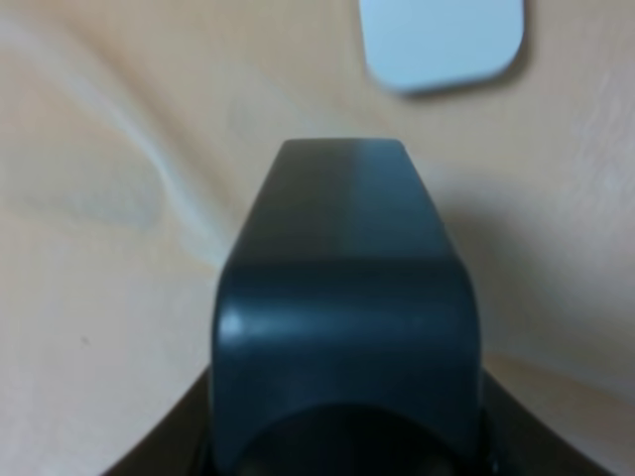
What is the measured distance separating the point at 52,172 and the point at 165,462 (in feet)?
0.754

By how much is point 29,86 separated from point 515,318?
0.796ft

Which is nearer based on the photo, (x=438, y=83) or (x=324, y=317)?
(x=324, y=317)

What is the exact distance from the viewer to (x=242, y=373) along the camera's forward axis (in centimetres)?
7.7

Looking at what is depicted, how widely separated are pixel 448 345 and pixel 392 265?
0.013 metres

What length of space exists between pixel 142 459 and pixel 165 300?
0.217 meters

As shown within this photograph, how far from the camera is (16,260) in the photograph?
0.282m

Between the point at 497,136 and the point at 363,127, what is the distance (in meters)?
0.060

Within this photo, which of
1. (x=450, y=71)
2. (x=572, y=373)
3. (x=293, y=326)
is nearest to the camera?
(x=293, y=326)

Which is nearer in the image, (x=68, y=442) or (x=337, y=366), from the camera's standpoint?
(x=337, y=366)

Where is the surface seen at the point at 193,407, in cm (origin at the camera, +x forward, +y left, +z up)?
(8.9, 1.8, -2.5)

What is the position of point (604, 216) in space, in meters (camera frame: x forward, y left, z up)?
(0.279, -0.131, 0.010)

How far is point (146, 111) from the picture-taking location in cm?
26.6

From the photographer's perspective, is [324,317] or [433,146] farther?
[433,146]

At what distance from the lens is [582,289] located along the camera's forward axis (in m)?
0.285

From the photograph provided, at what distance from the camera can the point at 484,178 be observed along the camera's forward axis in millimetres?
273

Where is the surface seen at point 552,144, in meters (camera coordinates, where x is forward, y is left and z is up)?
(0.272, -0.104, 0.042)

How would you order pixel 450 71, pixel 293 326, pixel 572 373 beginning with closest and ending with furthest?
pixel 293 326
pixel 450 71
pixel 572 373

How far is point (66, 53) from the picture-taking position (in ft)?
0.854

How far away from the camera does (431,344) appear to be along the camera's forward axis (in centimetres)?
7.6

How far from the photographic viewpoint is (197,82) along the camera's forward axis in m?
0.263

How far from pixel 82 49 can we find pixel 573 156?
0.220 meters

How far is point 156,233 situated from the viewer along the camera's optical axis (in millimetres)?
279
